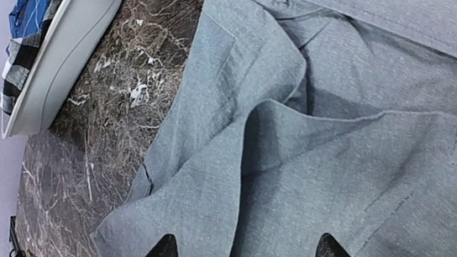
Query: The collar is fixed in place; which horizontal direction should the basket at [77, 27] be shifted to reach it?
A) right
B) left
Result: A
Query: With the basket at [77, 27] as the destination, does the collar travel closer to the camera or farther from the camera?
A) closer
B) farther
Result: B
